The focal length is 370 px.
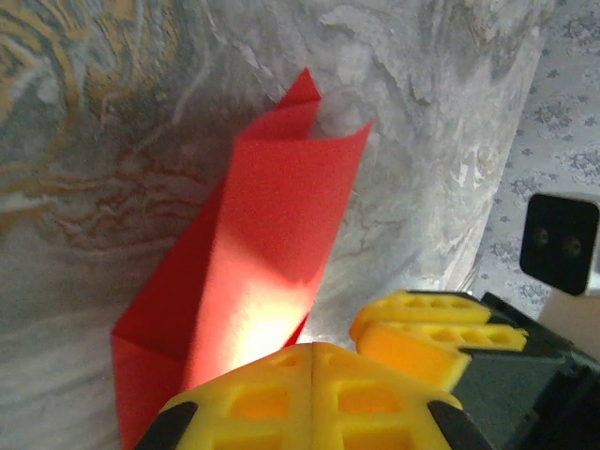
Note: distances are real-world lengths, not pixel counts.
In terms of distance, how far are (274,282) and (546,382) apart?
0.104m

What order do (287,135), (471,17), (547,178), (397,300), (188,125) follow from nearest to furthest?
(188,125) → (287,135) → (397,300) → (471,17) → (547,178)

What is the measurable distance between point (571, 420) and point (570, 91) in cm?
54.7

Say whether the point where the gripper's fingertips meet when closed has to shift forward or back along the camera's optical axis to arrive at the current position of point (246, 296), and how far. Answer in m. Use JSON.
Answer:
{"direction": "forward", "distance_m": 0.027}

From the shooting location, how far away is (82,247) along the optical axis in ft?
0.267

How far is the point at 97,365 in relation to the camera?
0.311 feet

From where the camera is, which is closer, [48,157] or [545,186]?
[48,157]

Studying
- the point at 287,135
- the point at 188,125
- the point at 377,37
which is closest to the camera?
the point at 188,125

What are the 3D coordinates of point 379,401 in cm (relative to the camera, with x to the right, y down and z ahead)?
(1.4, 3.4, 7.1)

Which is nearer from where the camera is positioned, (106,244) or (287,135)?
(106,244)

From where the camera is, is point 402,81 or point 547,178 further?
point 547,178

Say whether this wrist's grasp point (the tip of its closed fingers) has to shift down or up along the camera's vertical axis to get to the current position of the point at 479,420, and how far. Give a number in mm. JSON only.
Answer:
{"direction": "down", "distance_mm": 35}

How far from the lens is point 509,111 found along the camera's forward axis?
1.375 feet

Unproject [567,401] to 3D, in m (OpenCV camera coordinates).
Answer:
(0.099, 0.066, 0.137)

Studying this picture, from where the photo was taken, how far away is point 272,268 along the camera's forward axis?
0.126 meters

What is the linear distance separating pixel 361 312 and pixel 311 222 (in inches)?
1.96

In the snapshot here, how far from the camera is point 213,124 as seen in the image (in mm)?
99

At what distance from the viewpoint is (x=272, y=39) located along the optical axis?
10.6cm

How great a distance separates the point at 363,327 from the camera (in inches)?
6.00

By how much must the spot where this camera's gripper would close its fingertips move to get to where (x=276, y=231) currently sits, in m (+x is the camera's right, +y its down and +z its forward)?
(-0.011, -0.033, 0.029)

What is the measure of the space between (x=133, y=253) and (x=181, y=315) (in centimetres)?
2.2

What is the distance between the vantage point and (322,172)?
13.3cm

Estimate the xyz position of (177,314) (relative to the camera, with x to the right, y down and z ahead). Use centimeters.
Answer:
(-3.5, 2.5, 10.2)

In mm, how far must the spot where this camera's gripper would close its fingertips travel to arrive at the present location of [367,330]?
58

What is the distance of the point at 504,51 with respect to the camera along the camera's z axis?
1.041 ft

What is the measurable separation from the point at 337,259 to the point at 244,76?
4.26 inches
